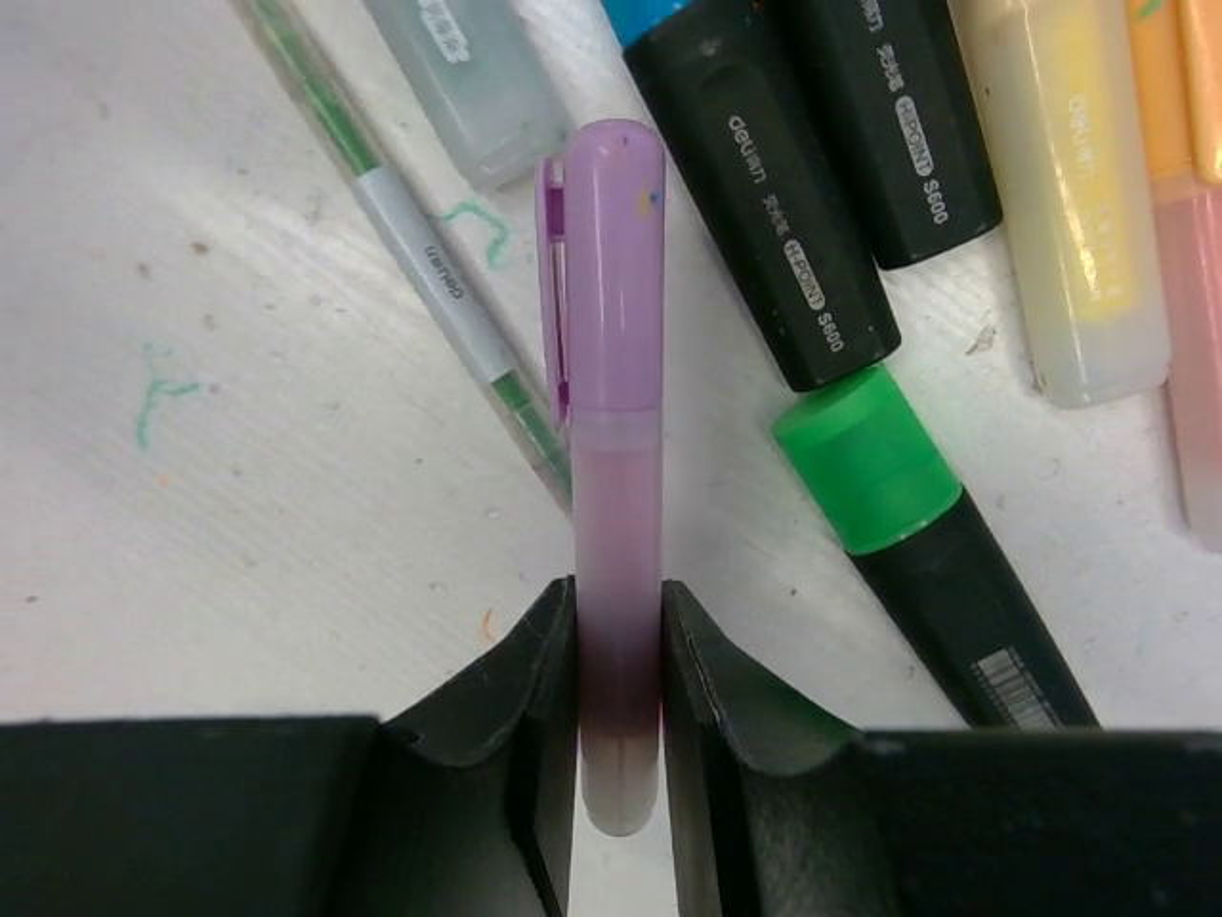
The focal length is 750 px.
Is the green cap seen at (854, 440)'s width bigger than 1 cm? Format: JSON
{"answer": true}
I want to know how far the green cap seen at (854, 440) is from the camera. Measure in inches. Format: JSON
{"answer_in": 5.8}
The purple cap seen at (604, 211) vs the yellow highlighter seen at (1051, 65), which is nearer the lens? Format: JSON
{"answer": "purple cap"}
